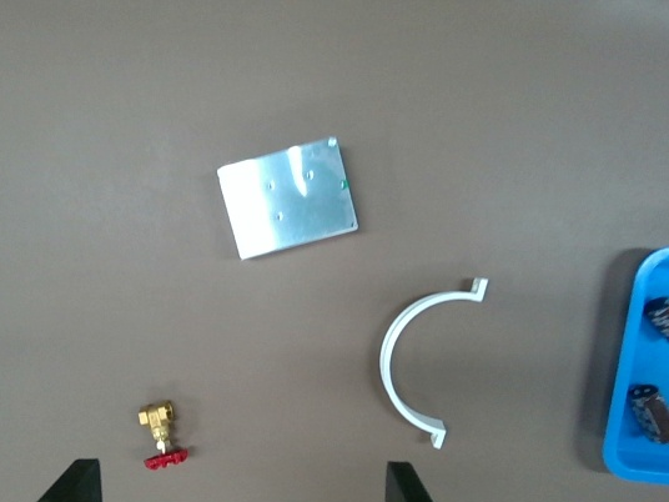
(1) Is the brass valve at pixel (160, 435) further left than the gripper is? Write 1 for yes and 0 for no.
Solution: 1
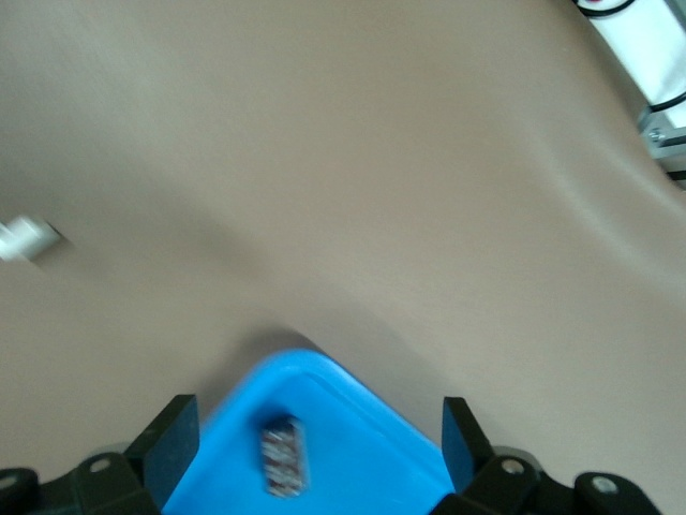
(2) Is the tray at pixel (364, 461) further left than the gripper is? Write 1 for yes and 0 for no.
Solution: 0
